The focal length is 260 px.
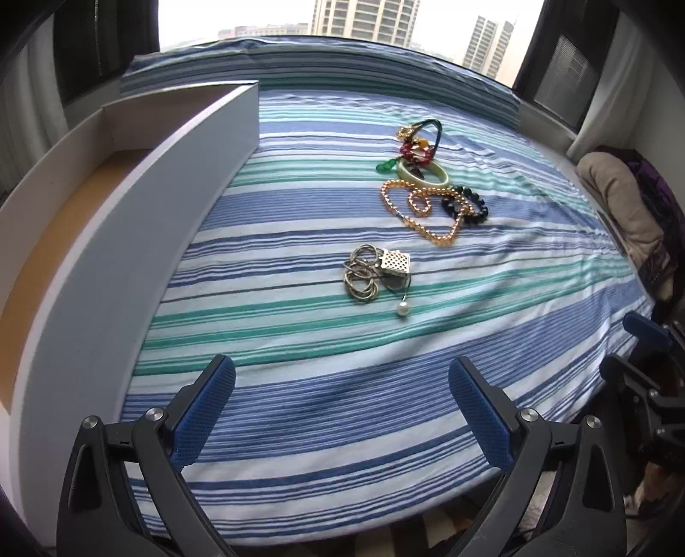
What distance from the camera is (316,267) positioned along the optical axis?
23.0 centimetres

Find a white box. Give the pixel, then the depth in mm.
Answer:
(128, 240), 135 mm

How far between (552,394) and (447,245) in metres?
0.203

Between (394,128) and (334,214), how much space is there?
0.288 meters

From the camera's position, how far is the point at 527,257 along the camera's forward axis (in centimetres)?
28.7

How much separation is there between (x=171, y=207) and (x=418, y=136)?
0.432m

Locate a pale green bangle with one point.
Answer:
(421, 173)

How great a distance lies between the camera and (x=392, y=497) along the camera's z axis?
0.135m

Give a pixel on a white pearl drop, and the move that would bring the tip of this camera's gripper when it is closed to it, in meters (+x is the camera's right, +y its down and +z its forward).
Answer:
(402,308), offset (0.051, -0.014, 0.079)

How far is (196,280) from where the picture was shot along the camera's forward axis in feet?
0.674

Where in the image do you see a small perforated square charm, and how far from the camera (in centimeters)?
(396,262), 22.9 centimeters

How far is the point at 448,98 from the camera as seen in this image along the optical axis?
58.5cm

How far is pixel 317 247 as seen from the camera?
0.795 ft

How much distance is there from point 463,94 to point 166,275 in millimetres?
849

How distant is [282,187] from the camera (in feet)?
0.938

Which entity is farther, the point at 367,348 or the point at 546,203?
the point at 546,203

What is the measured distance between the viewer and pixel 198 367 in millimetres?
166

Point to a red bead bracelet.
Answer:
[417,150]

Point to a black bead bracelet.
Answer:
(469, 208)

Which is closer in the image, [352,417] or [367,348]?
[352,417]

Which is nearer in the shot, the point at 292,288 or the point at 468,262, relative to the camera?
the point at 292,288

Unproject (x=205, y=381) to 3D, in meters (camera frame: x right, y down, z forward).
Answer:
(-0.051, 0.037, 0.086)

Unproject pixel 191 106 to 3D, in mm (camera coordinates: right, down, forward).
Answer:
(-202, -242, 259)
